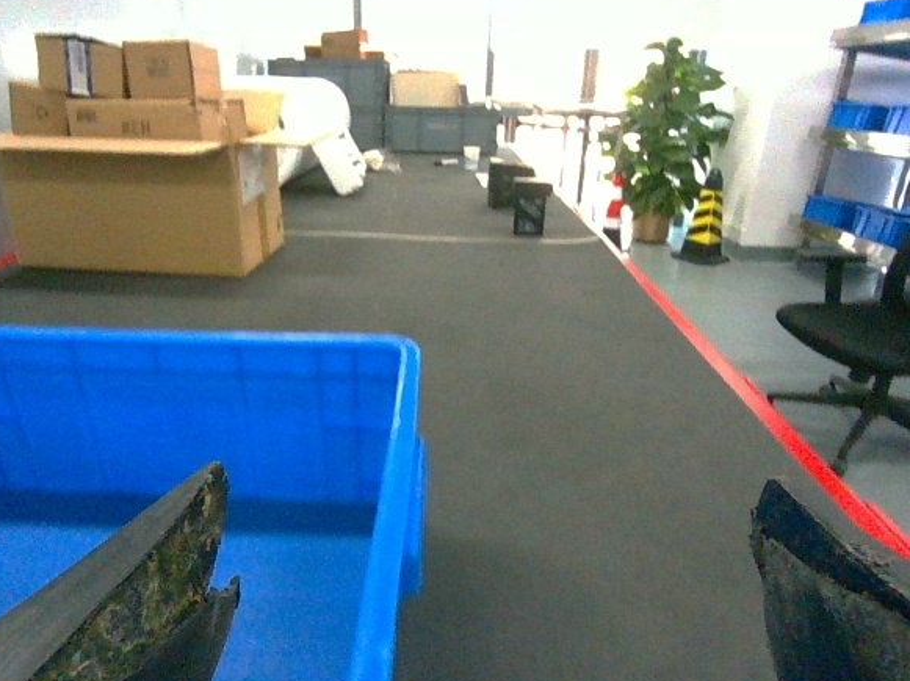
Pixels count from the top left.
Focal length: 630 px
Is the large cardboard box near 163,68 too wide for a 4cm grip?
yes
For the cardboard carton near 35,107 to reach the location of the large cardboard box near 163,68, what distances along the camera's left/right, up/down and forward/back are needed? I need it in centimetres. Positive means left and down and forward.
-24.7, -5.6, -3.4
